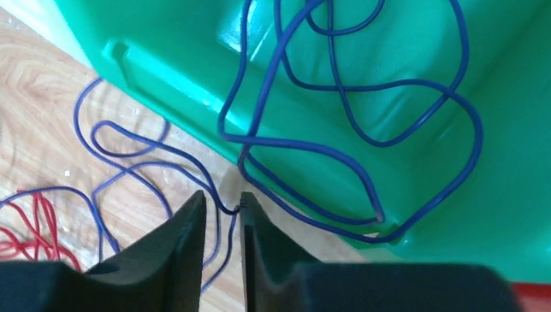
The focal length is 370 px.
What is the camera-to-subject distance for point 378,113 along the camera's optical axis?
0.445 feet

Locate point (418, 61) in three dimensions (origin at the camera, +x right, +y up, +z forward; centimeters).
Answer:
(4.8, 3.2, 12.8)

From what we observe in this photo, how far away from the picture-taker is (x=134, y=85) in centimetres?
11.0

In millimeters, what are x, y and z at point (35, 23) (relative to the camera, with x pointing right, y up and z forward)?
(-82, 45, 117)

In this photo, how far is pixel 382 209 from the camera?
100 mm

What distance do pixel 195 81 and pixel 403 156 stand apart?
0.08 meters

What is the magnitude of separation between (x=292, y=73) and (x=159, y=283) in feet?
0.31

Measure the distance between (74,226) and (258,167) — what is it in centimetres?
13.0

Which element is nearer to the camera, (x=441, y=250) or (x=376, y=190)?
(x=441, y=250)

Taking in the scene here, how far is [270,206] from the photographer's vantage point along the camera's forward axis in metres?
0.16

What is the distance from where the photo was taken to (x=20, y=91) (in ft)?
0.55

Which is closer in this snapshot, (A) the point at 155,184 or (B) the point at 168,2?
(B) the point at 168,2

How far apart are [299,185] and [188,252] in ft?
0.13

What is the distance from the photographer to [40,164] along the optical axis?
7.02 inches

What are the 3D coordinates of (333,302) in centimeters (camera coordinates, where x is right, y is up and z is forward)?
(0.5, -1.3, 3.3)

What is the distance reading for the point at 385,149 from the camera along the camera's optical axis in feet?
0.44

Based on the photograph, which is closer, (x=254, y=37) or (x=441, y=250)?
(x=441, y=250)

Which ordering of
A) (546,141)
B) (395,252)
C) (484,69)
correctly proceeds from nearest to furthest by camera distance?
(546,141) < (395,252) < (484,69)

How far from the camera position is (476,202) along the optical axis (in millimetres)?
85

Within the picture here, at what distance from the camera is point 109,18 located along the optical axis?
93 mm

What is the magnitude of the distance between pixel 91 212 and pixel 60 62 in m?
0.07

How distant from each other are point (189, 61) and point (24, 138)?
0.407 feet

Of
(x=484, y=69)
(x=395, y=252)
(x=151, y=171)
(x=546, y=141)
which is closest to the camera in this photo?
(x=546, y=141)
